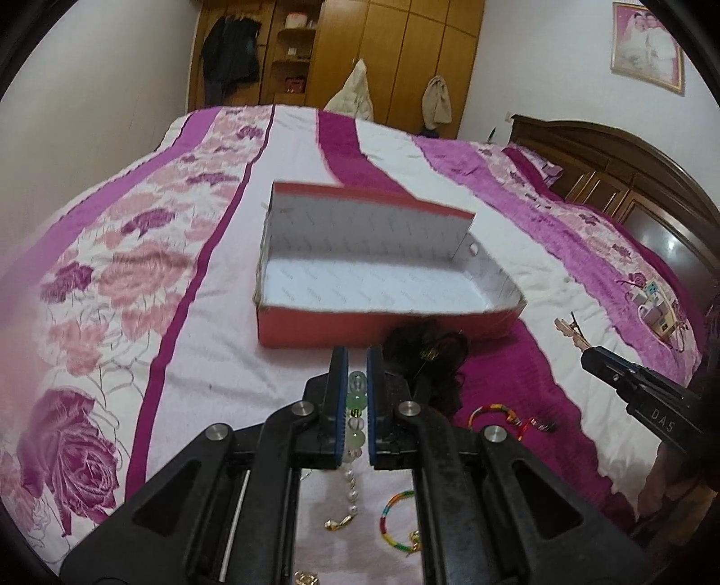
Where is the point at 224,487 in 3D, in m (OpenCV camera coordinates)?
(-0.033, 0.051, 0.051)

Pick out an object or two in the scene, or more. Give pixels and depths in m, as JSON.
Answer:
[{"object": "red box", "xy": [383, 270], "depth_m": 0.341}]

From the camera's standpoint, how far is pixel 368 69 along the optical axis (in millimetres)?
1959

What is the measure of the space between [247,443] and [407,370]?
0.474 ft

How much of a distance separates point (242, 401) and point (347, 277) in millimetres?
182

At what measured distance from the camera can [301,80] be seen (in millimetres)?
2094

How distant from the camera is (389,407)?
0.081m

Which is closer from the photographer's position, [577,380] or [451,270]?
[577,380]

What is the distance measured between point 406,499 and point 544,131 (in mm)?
2122

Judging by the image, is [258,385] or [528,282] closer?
[258,385]

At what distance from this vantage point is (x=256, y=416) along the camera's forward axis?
16.8cm

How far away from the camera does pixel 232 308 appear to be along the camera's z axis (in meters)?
0.243

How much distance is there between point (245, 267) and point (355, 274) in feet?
0.415

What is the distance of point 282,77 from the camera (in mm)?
2194

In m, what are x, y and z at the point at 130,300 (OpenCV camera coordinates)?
(-0.233, 0.014, 0.216)

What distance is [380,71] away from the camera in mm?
1989

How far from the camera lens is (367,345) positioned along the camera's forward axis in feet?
0.767

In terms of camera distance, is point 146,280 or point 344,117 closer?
point 146,280
